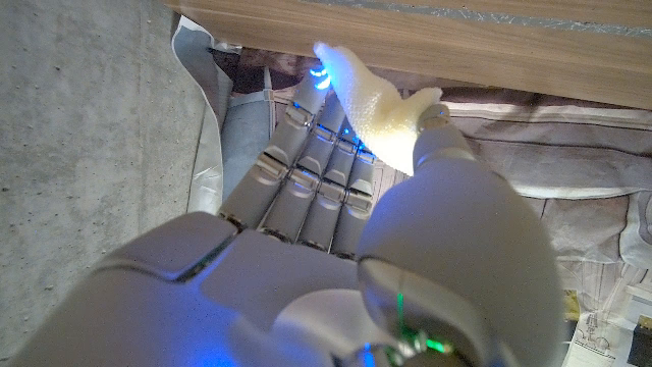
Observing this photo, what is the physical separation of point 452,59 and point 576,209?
1.571ft

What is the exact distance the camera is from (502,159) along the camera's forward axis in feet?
1.856

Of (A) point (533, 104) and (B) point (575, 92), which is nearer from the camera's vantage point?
(B) point (575, 92)

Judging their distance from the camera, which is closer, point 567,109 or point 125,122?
point 125,122

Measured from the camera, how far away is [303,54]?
54.5 centimetres

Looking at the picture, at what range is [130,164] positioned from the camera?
44.8 cm

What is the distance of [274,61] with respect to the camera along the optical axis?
1.890 feet

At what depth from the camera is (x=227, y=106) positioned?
0.586 metres

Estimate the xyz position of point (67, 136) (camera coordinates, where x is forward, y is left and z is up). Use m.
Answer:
(0.346, 0.401, 0.078)

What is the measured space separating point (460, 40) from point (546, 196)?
45.2 centimetres

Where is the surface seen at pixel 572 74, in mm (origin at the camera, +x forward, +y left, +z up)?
(385, -412, 183)

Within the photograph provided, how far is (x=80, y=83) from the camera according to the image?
13.69 inches

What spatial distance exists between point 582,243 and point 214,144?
94.9cm

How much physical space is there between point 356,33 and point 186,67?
14.82 inches

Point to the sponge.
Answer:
[376,102]

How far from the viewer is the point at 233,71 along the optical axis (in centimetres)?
60.9

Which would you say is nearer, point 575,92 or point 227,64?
point 575,92

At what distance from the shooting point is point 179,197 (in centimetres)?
57.9
